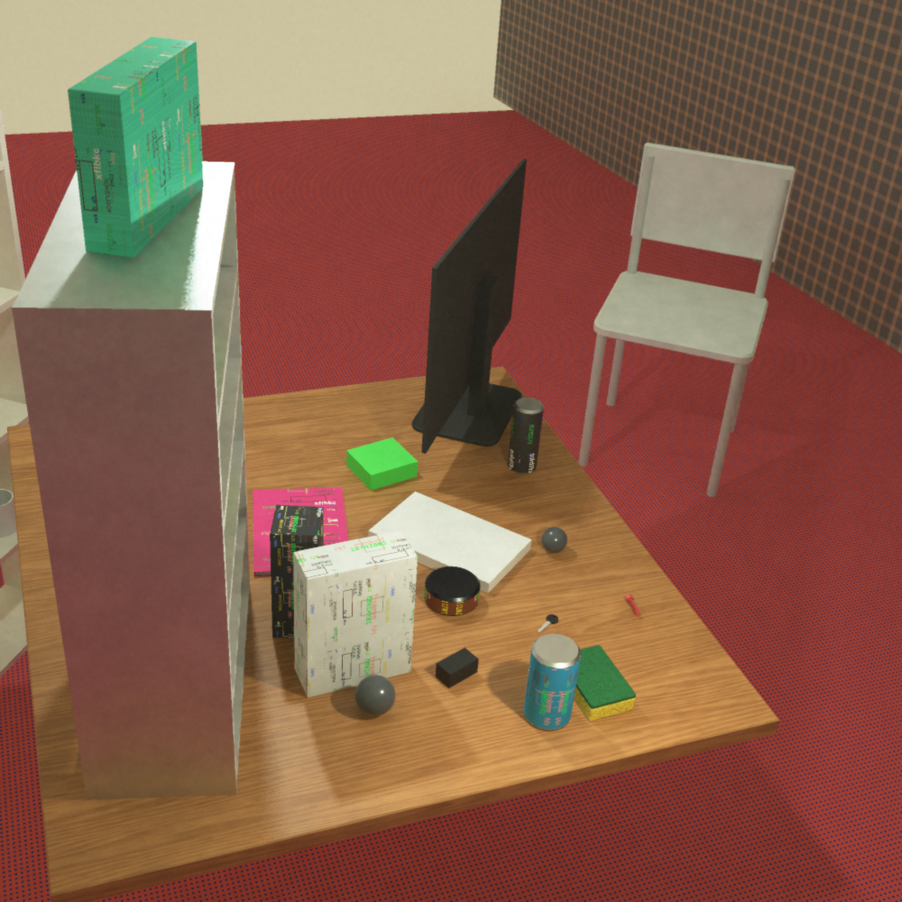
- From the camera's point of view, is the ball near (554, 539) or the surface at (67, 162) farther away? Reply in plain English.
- Farther: the surface at (67, 162)
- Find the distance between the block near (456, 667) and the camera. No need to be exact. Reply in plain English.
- I'd say 6 ft.
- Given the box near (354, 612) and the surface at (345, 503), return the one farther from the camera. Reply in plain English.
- The surface at (345, 503) is the farther one.
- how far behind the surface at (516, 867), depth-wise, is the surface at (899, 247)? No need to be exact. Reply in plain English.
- Roughly 6 ft.
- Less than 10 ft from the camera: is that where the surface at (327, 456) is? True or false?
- true
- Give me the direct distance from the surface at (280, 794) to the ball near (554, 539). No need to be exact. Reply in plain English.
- I get 2 ft.
